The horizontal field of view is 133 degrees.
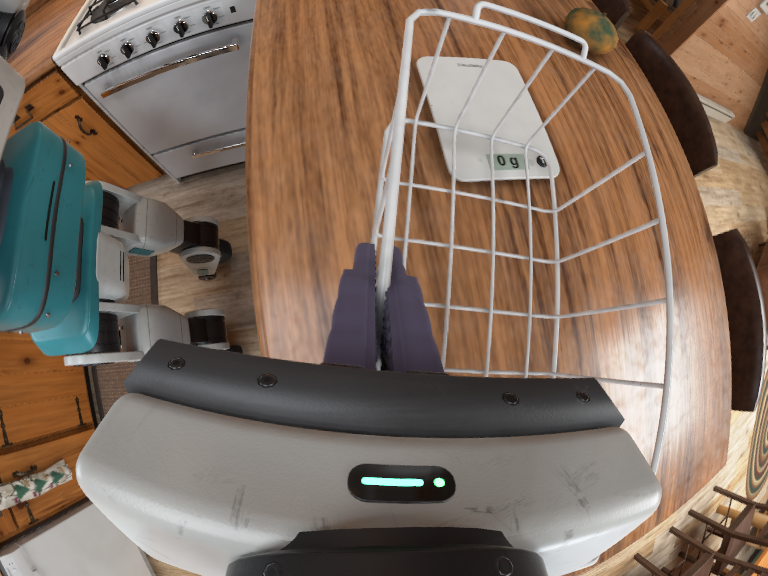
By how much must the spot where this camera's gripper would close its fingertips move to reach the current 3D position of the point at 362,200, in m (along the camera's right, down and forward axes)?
(-0.021, -0.087, 0.172)

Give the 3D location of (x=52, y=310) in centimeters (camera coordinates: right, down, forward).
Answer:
(-41.9, 2.8, 26.6)

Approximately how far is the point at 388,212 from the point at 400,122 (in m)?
0.054

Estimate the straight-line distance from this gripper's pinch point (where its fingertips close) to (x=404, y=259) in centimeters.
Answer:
10.3

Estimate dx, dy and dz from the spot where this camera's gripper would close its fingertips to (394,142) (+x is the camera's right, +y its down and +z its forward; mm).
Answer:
(10, -59, -47)

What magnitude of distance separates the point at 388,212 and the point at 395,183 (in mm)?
16

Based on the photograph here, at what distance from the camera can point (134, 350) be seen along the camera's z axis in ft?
1.838

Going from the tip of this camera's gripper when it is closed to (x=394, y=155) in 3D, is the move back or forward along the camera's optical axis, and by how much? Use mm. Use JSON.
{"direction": "back", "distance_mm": 49}

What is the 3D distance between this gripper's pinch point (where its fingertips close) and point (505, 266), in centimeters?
23.2

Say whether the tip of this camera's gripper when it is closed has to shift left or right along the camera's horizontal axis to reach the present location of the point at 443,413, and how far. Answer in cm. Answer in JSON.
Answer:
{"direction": "right", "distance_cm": 1.8}

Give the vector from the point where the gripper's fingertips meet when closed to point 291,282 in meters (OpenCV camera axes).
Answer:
(-0.099, 0.010, 0.151)

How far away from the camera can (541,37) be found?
1.523ft

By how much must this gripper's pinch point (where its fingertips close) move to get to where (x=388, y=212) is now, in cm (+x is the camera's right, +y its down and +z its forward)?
(0.7, -1.9, -5.5)

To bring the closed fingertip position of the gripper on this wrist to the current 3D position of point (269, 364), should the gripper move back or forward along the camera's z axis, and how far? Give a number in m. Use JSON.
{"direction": "back", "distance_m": 0.133}

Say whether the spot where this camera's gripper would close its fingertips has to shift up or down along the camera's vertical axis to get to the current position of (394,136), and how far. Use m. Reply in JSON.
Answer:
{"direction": "up", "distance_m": 0.063}

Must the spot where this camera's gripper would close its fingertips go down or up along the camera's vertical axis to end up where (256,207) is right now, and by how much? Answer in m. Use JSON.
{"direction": "up", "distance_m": 0.080}

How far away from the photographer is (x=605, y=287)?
39.3 cm

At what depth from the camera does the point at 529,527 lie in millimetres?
43

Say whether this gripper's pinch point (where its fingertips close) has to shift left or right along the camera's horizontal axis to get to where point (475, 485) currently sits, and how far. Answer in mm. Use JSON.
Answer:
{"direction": "right", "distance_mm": 21}

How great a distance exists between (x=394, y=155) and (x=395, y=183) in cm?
1.6
